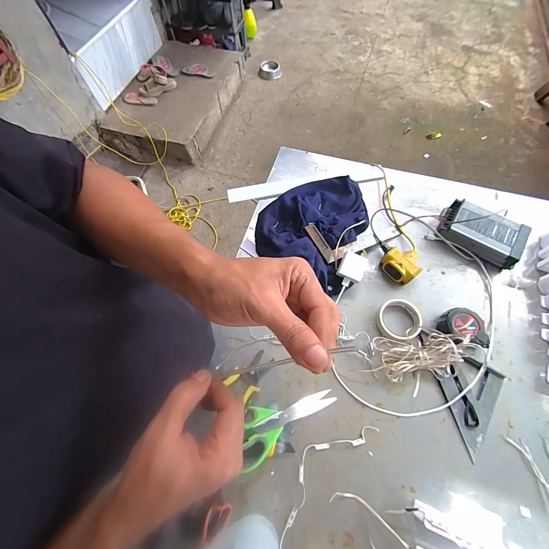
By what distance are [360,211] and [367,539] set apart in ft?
2.20

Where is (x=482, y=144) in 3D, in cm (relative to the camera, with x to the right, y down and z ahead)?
(148.4, -92.7, 193.8)

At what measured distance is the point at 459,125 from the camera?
201.7 cm

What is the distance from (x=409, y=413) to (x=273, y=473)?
286 millimetres

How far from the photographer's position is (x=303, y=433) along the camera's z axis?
0.52 m

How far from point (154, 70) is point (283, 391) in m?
2.50

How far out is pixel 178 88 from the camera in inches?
83.25

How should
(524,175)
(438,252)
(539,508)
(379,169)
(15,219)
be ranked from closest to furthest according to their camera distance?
(15,219), (539,508), (438,252), (379,169), (524,175)

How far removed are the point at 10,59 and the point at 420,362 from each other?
198.0 cm

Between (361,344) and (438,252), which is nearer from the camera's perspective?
(361,344)

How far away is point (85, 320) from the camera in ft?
0.78

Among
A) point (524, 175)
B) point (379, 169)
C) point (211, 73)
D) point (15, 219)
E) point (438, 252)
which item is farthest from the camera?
point (211, 73)

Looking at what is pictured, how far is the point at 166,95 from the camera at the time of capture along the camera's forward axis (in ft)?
6.52

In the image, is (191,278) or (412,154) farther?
(412,154)

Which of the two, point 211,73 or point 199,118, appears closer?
point 199,118

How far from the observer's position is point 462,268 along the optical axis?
0.67 m

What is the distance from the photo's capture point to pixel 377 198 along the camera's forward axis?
760 mm

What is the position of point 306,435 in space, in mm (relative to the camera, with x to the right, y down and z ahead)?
(61, 308, 521)

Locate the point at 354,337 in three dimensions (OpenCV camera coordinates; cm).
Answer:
(17.4, 13.6, 58.8)

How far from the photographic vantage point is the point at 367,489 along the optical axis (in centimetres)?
48.4

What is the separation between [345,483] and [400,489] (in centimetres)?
9.9

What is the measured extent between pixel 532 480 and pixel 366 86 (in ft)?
8.59

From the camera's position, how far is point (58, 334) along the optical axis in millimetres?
212
